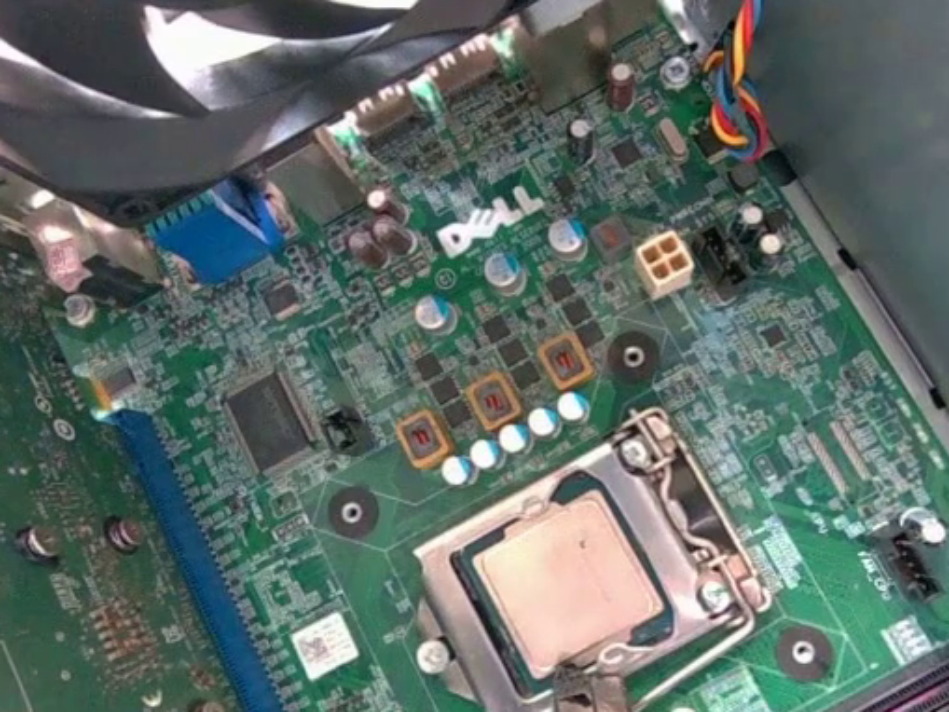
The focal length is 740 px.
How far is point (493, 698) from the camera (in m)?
0.162
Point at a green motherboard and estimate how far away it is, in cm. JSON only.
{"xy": [815, 450], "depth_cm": 16.7}
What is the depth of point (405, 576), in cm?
17.1
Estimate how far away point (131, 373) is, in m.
0.182
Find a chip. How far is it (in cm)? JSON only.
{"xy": [269, 422], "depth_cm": 17.6}
